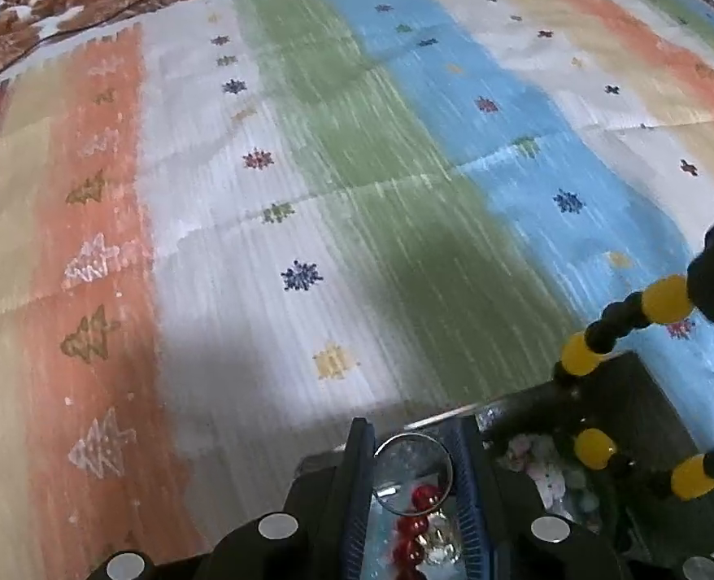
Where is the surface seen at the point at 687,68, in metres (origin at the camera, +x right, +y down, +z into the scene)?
(0.391, -0.278, 0.465)

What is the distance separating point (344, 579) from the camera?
70mm

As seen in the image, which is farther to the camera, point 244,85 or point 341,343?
point 244,85

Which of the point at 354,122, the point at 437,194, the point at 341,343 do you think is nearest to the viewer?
the point at 341,343

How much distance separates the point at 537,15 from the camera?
20.37 inches

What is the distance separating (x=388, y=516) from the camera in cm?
20.0

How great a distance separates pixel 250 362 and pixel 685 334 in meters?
0.245

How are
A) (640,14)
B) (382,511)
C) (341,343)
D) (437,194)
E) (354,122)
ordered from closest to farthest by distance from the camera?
1. (382,511)
2. (341,343)
3. (437,194)
4. (354,122)
5. (640,14)

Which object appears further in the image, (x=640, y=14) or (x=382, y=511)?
(x=640, y=14)

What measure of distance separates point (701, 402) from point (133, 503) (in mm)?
295

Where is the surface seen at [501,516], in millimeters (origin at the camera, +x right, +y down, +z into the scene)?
(25, 40, 80)

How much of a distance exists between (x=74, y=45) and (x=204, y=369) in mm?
525

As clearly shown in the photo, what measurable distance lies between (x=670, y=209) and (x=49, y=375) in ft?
1.415

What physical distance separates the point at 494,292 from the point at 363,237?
8.6 centimetres

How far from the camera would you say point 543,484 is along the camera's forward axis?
0.643ft

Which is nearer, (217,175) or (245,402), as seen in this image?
(245,402)

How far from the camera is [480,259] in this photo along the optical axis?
0.961 ft

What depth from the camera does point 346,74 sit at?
16.63 inches

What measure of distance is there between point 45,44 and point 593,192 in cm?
68.8

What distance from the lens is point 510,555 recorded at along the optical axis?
2.79 inches

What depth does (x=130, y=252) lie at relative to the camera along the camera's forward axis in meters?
0.303

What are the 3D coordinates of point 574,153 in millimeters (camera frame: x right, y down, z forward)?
(167, -109, 353)

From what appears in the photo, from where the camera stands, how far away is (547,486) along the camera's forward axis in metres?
0.196
